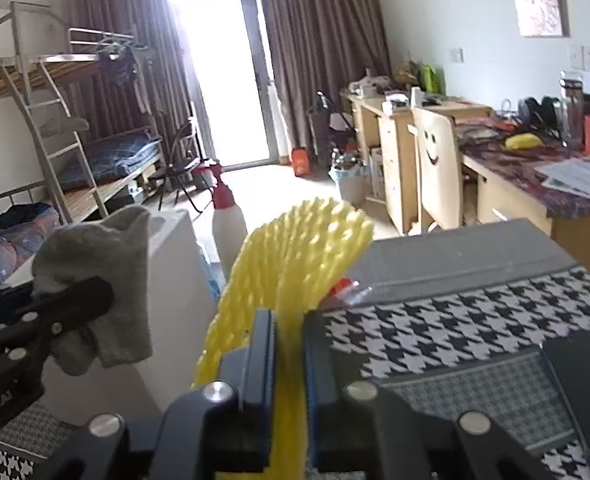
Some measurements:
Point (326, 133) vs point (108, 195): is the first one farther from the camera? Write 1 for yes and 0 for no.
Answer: 1
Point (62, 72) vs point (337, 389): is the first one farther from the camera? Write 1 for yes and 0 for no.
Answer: 1
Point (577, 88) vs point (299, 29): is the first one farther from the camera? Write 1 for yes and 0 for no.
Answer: 0
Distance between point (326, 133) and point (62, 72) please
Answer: 2.35 meters
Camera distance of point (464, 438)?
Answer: 0.06 meters
